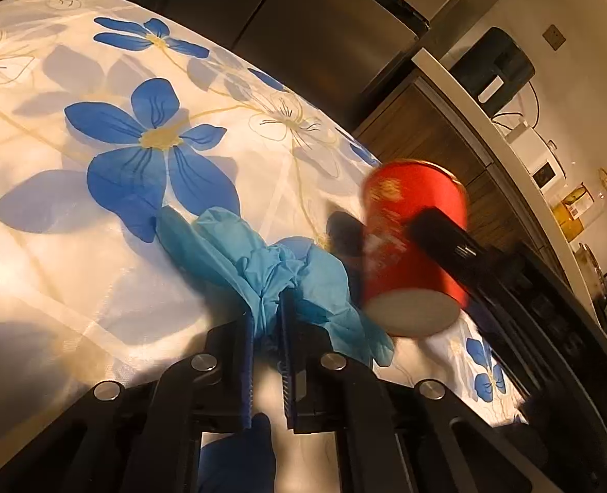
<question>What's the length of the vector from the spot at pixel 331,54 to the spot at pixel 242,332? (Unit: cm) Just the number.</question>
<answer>72.0</answer>
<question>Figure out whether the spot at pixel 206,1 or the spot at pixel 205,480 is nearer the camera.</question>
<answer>spot at pixel 205,480</answer>
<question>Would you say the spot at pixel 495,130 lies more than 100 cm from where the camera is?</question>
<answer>Nope</answer>
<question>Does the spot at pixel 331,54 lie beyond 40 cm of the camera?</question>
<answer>Yep</answer>
